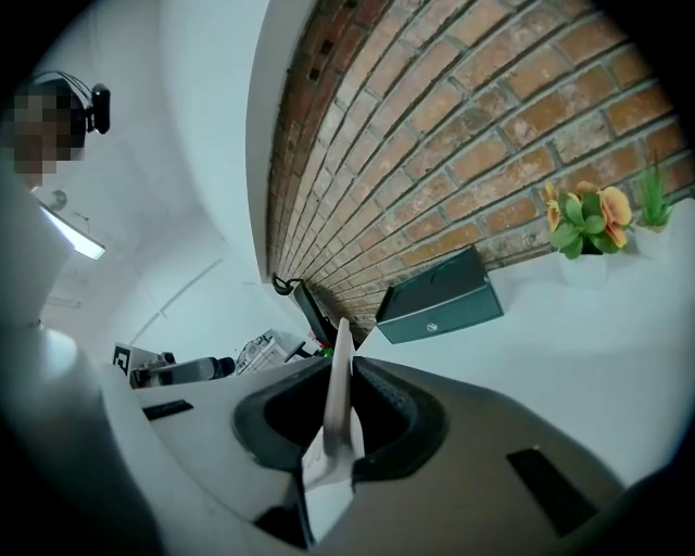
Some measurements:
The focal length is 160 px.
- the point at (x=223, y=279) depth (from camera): 215.0 centimeters
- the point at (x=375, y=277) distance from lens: 64.9 centimeters
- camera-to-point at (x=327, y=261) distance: 82.4 centimeters
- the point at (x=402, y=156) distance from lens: 29.8 centimeters
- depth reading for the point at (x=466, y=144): 20.6 centimeters
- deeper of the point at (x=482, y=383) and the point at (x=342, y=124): The point at (x=342, y=124)
